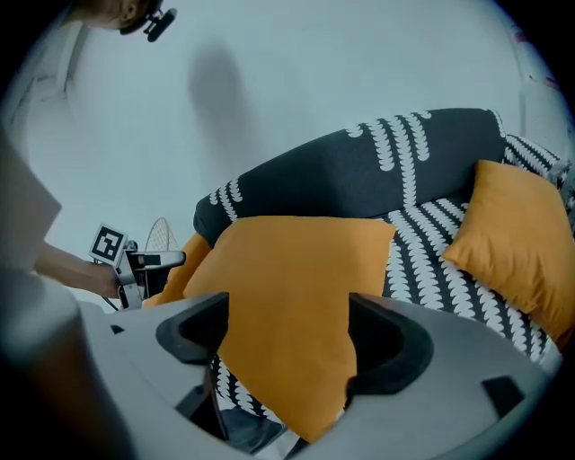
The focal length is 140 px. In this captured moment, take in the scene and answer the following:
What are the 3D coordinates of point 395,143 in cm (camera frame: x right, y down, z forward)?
(31.9, -24.6, 29.5)

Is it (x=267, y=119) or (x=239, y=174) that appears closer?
(x=267, y=119)

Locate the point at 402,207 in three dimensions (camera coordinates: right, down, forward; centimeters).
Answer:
(39.4, -6.8, 37.5)

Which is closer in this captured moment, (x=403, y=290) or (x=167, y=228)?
(x=403, y=290)

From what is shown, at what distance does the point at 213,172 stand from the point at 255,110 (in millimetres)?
313

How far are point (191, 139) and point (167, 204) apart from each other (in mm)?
448

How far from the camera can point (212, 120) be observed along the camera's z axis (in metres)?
0.394

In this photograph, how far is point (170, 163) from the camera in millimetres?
503

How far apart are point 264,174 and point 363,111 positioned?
1.292 ft

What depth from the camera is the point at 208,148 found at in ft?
1.525

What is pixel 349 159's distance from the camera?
35.9 cm

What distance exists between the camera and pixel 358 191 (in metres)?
0.391

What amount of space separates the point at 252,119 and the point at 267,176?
8.40 inches

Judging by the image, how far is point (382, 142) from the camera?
308 mm

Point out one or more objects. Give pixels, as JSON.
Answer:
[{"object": "smaller cushion", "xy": [516, 234]}]

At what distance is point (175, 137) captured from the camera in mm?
427

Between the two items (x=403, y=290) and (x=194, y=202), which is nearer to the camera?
(x=403, y=290)

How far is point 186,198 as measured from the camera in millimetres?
620
